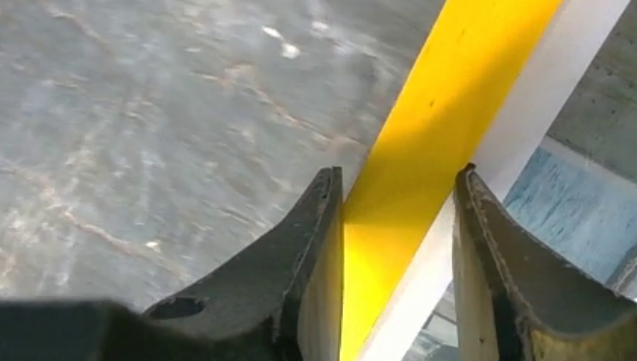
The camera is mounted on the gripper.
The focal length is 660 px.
The actual distance between the spot at (52,175) and the spot at (211,176) is close to 49 millimetres.
The actual distance between the spot at (156,15) and the spot at (53,43) is close to 32 millimetres.
The actual distance between the spot at (178,247) and the spot at (513,305) is close to 138 millimetres.
For the spot at (178,247) versus the spot at (513,305), the deeper object is the spot at (178,247).
